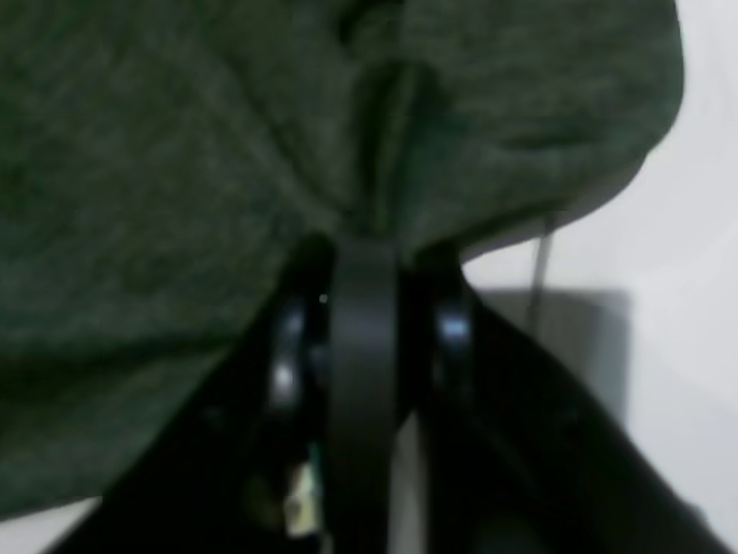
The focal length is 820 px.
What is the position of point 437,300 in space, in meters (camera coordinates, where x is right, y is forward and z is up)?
(0.008, 0.095, -0.003)

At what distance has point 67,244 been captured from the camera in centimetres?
13.3

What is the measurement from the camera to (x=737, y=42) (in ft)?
0.376

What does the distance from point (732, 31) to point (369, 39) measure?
0.166 ft

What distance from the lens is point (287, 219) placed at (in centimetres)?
12.7

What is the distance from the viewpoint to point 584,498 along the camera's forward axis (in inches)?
2.74

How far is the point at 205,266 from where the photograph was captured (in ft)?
0.428

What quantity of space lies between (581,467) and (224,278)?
7.3 cm

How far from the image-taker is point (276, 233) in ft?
0.419

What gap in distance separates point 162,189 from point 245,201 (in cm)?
1.4

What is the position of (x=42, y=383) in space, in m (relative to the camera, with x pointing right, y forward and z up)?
(-0.055, 0.137, -0.018)

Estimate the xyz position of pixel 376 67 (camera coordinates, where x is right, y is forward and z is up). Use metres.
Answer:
(0.001, 0.122, 0.030)

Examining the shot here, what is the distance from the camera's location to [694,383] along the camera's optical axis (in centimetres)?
12.3

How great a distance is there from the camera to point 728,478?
4.86 inches

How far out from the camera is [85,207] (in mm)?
133
